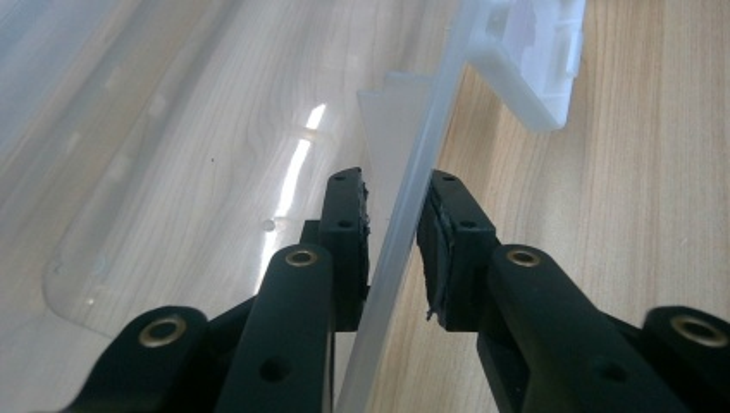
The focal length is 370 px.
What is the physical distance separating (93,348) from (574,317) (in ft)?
0.651

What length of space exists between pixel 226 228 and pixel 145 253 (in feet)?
0.140

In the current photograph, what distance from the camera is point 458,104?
0.648ft

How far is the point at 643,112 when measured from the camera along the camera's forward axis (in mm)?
183

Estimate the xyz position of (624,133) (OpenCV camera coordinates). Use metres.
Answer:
(0.127, -0.035, 0.180)

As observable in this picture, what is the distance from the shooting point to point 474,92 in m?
0.199

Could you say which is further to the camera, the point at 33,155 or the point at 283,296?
the point at 33,155

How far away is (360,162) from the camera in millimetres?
191

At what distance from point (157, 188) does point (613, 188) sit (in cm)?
22.7

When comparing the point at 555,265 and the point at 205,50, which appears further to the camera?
the point at 205,50

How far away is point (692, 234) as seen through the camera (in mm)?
159

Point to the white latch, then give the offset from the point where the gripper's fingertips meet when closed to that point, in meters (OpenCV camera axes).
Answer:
(536, 59), offset (0.047, -0.055, 0.010)

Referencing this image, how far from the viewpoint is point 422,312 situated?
160 millimetres

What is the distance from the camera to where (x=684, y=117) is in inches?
7.07

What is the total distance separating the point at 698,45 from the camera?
0.194 meters

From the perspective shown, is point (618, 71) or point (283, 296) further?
point (618, 71)

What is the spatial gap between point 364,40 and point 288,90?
0.055 metres

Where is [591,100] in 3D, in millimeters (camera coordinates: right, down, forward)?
(117, -54, 189)
